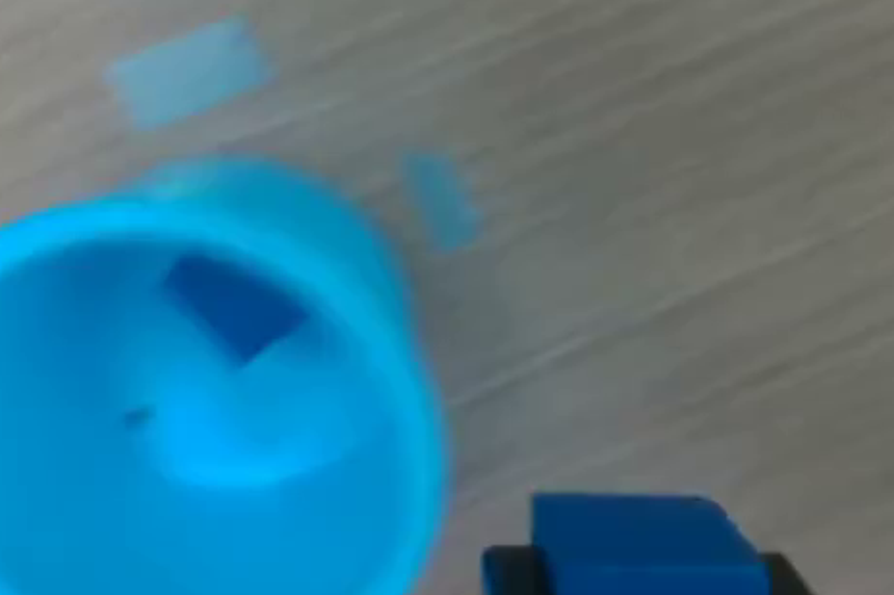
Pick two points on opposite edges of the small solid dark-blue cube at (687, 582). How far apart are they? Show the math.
Real span ≈ 2.5 cm
Endpoints: (552, 582), (765, 582)
Apparent span = 765 - 552 = 213 px
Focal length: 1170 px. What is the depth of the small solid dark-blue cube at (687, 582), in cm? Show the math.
Distance from the camera = focal length · real span / apparent span = 1170 · 2.5 / 213 = 13.7 cm
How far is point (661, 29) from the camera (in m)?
0.25
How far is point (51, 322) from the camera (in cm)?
25.8
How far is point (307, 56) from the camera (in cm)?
26.1
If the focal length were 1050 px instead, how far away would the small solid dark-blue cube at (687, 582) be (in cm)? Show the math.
Distance from the camera = focal length · real span / apparent span = 1050 · 2.5 / 213 = 12.3 cm
